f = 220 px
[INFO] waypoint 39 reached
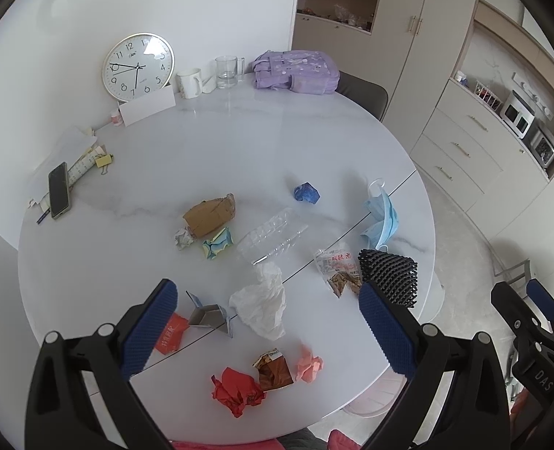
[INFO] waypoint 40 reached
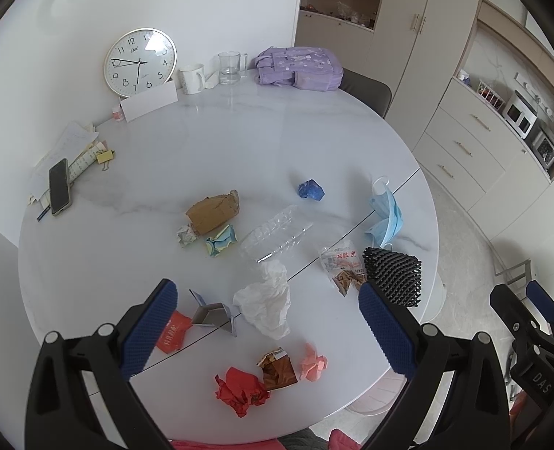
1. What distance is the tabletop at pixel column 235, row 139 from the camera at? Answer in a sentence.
The camera is 53.3 centimetres from the tabletop at pixel column 235, row 139.
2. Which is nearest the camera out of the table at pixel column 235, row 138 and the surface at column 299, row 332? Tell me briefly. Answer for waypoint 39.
The surface at column 299, row 332.
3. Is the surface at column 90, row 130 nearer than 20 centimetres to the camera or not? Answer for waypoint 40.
No.
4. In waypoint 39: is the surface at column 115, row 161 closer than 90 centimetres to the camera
Yes.
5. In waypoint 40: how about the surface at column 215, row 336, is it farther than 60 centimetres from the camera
No.
